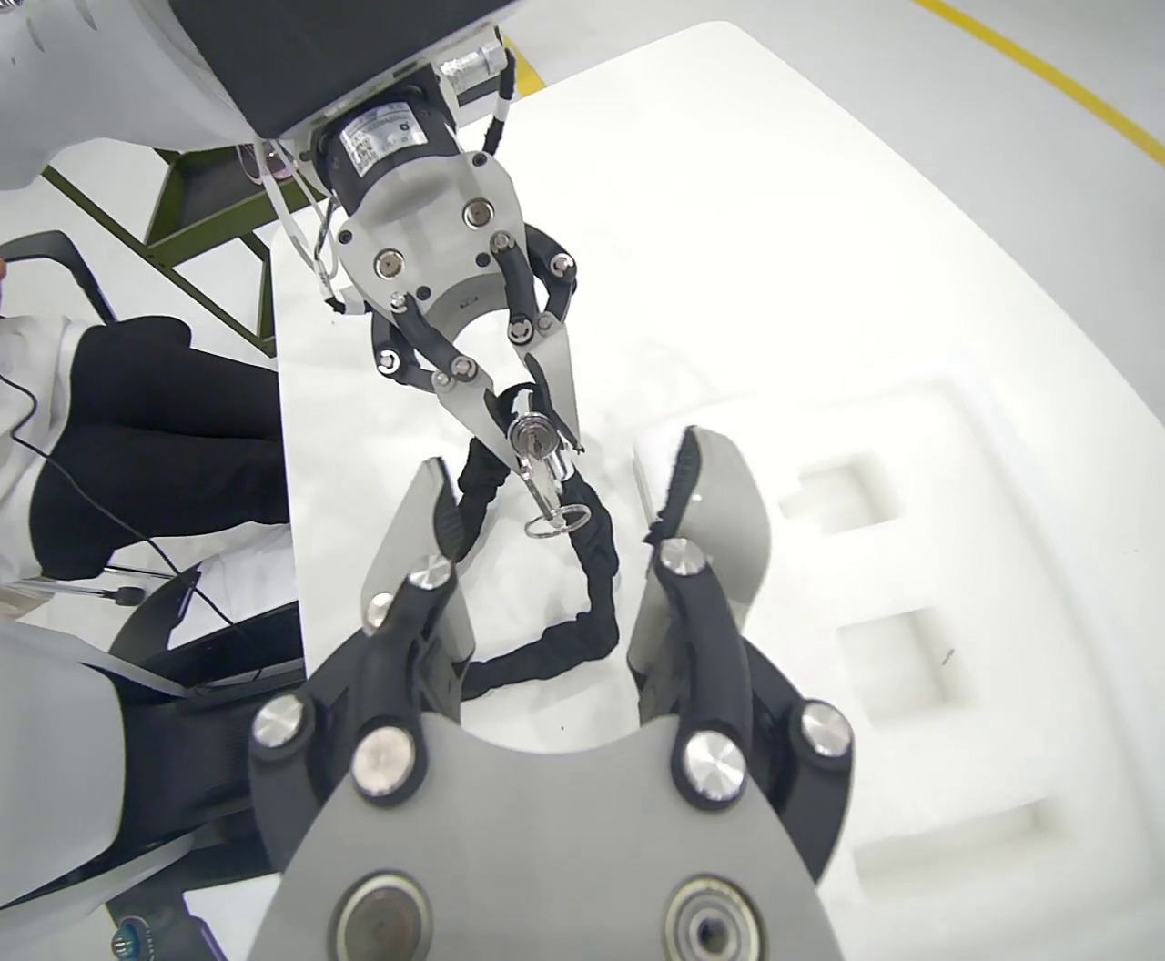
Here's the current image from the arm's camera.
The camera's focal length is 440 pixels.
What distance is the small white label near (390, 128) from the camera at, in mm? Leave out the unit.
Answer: 149
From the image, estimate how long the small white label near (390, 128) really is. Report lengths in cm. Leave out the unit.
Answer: 2.7
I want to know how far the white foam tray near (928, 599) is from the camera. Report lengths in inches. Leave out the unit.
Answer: 8.6
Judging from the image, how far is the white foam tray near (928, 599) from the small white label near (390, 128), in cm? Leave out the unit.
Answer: 32.5
